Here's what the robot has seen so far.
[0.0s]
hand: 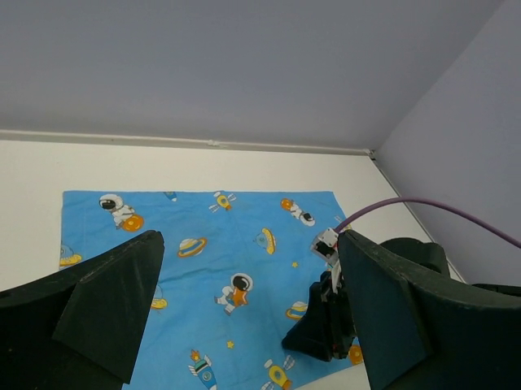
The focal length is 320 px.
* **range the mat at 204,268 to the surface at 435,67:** 752 millimeters
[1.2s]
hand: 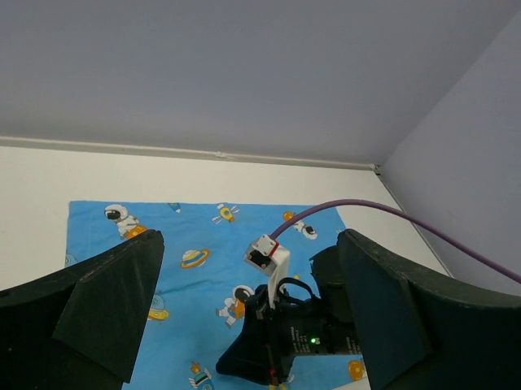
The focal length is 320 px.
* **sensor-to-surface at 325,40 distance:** 606 millimeters
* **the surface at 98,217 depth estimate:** 499 millimeters
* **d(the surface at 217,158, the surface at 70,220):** 335 millimeters
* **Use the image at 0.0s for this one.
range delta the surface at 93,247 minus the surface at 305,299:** -88 millimeters
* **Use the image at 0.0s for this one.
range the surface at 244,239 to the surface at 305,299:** 147 millimeters
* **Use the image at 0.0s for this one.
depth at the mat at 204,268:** 500 millimeters
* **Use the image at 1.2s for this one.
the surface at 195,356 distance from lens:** 420 millimeters
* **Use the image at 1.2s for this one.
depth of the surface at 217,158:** 725 millimeters
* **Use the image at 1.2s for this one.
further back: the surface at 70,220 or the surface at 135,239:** the surface at 70,220
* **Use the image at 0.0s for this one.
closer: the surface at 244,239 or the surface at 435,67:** the surface at 244,239
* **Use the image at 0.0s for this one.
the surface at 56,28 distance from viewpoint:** 452 millimeters
